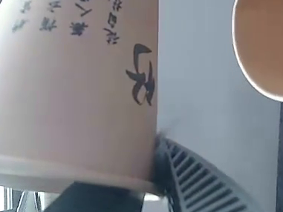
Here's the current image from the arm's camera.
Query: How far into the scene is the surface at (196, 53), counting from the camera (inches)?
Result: 13.4
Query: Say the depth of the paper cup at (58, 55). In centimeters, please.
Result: 13.7
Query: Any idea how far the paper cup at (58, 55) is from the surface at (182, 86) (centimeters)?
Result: 21.6
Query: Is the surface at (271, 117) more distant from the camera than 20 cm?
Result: Yep
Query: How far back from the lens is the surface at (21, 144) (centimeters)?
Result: 11.9
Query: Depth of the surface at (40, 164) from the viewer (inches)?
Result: 4.7
